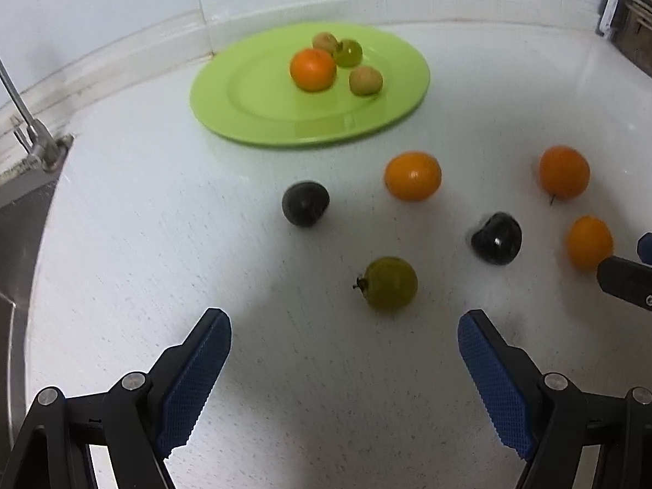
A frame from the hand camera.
Side to side, the width of the green fruit at (x=389, y=282) is about 3 centimeters.
Measured from the camera, the closer of the green fruit at (x=389, y=282) and the green plate is the green fruit.
The camera is separated from the small tan fruit at (x=364, y=82) by 26 centimeters.
